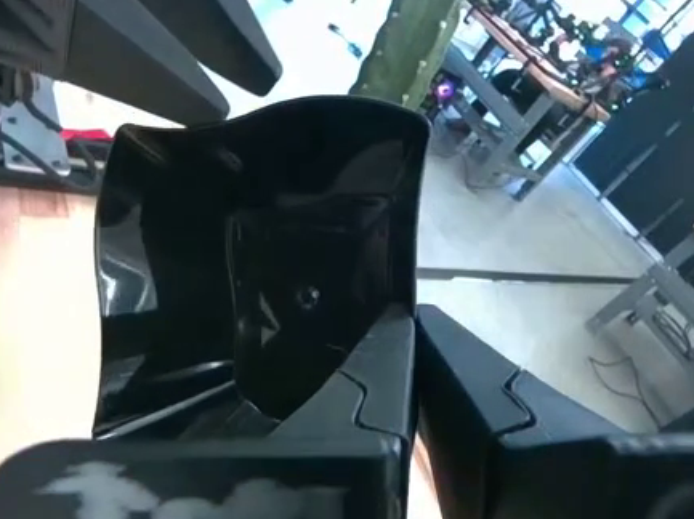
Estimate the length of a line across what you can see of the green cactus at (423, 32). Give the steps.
True span ≈ 5.3 cm
Opposite edges: (388, 16), (448, 44)
Span in pixels = √((448 − 388)² + (44 − 16)²) = 66 px
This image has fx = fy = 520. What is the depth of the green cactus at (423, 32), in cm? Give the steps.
Distance = focal length × true span ÷ span in pixels = 520 × 5.3 ÷ 66 = 41.8 cm
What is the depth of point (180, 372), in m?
0.143
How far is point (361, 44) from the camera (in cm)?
437.9
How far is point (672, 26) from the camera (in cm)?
436.2
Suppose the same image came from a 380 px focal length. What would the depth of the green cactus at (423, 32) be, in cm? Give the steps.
Distance = focal length × true span ÷ span in pixels = 380 × 5.3 ÷ 66 = 30.5 cm
